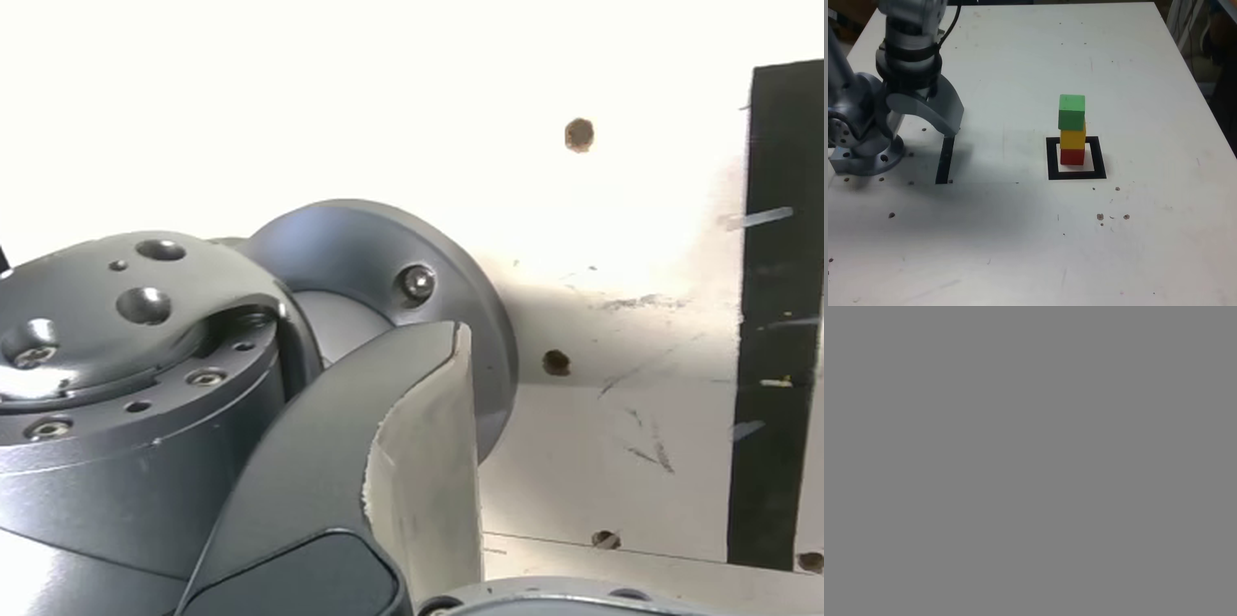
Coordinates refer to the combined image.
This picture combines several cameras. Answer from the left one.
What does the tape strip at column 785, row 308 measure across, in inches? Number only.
0.8

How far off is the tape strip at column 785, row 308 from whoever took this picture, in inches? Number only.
6.7

